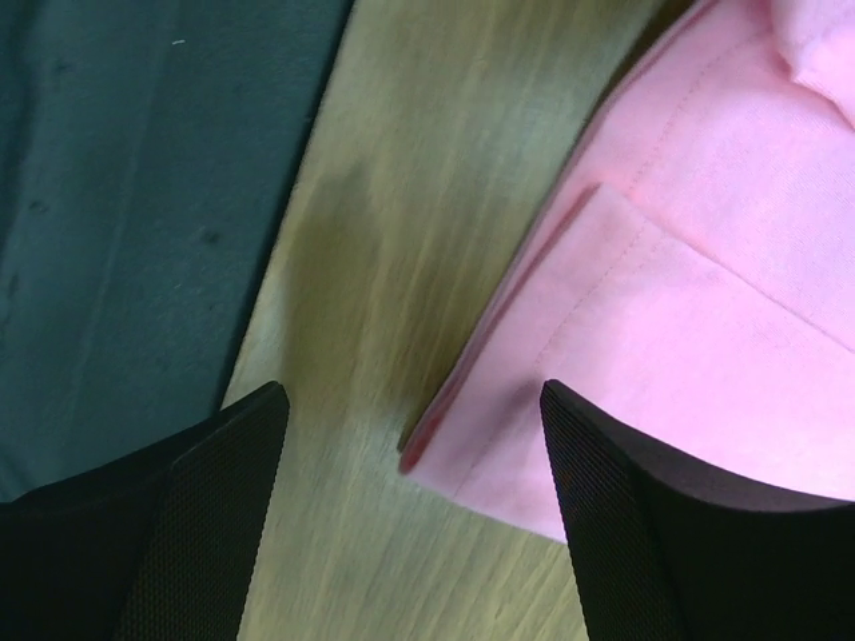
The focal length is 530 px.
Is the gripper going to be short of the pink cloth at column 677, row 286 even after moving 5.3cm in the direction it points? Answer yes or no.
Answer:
no
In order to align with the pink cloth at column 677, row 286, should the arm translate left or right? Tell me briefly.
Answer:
Right, as far as I can tell.
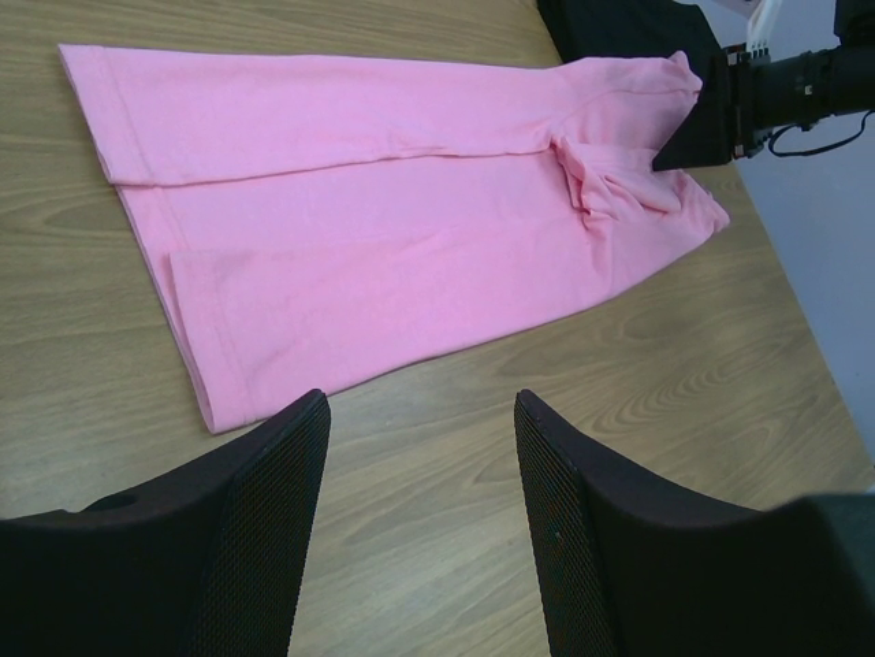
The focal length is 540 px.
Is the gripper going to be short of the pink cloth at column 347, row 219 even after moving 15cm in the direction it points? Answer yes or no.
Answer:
yes
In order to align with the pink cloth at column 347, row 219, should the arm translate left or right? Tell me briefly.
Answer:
Left, as far as I can tell.
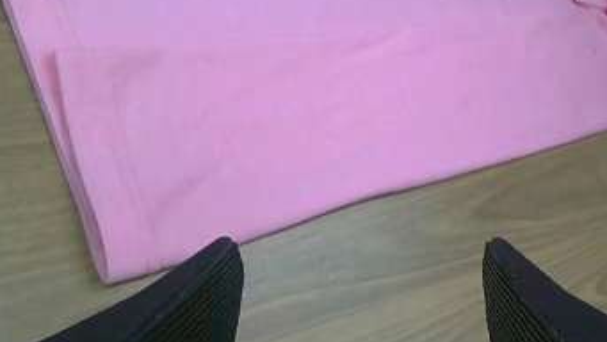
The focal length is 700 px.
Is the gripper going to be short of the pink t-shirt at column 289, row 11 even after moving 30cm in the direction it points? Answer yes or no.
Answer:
no
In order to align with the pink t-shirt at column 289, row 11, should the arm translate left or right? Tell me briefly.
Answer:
Left, as far as I can tell.
